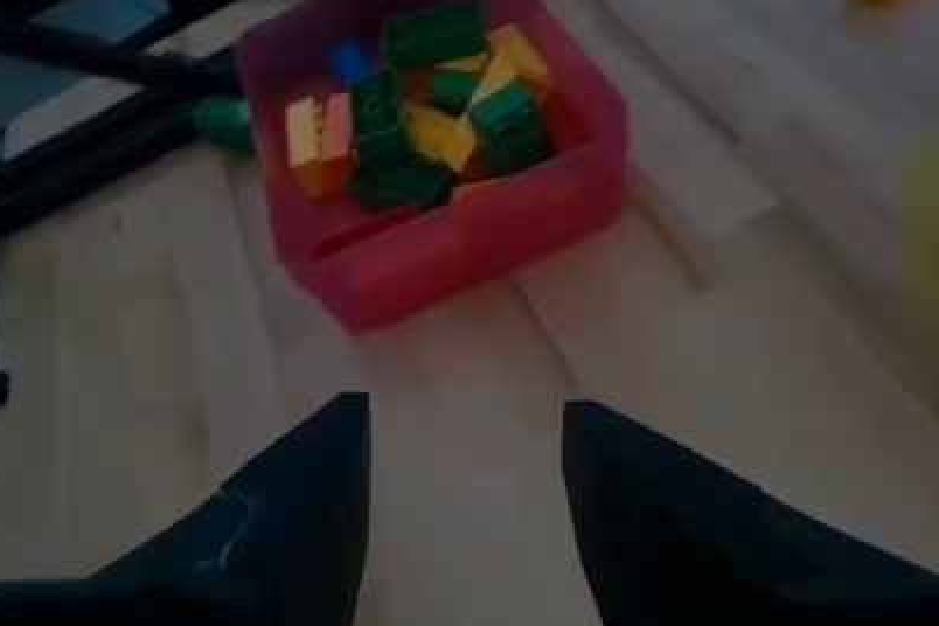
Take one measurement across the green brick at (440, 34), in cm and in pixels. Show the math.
Real span ≈ 6.4 cm
Endpoints: (383, 48), (483, 24)
Apparent span = √((483 − 383)² + (48 − 24)²) = 103 px
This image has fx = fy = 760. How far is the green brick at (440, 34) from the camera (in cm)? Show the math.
Depth = focal length × real span / apparent span = 760 × 6.4 / 103 = 47.2 cm
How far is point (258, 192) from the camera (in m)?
0.52
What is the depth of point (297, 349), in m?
0.42
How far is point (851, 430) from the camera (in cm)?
30.0
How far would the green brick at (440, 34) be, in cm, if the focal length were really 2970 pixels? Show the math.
Depth = focal length × real span / apparent span = 2970 × 6.4 / 103 = 184.5 cm
